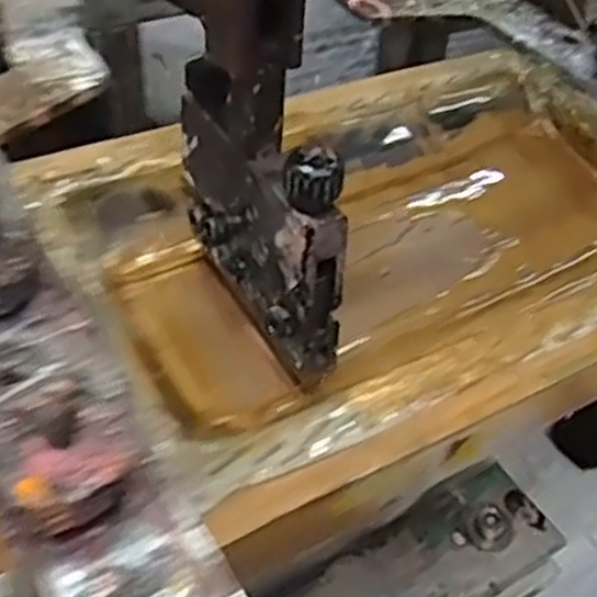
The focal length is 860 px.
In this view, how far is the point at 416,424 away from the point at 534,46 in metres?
0.23

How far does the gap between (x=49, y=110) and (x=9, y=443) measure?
163mm

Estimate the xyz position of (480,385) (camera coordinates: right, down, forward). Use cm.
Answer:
(4.9, 2.3, 23.7)

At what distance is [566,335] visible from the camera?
0.25 m

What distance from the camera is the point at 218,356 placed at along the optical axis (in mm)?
273

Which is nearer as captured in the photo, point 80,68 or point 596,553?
point 80,68

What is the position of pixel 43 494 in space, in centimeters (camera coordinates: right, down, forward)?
(-5.1, 3.8, 18.5)

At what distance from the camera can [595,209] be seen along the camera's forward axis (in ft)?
1.10

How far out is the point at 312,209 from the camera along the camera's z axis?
0.21 metres

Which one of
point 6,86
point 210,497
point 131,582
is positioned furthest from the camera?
point 6,86

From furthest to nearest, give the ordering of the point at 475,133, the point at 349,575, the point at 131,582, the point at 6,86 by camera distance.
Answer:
1. the point at 475,133
2. the point at 6,86
3. the point at 349,575
4. the point at 131,582

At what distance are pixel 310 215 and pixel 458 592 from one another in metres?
0.14

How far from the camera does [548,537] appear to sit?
11.98 inches

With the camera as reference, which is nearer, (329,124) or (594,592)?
(329,124)

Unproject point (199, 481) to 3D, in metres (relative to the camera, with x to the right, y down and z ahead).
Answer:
(-0.023, 0.042, 0.215)

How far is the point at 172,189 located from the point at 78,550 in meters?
0.14

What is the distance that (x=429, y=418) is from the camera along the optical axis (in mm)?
230

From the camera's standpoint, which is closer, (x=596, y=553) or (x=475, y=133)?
(x=475, y=133)

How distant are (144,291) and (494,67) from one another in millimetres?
191

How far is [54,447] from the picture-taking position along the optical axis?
192 mm

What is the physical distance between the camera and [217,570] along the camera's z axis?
0.628 ft

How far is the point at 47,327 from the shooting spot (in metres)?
0.24

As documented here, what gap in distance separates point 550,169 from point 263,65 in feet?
0.57
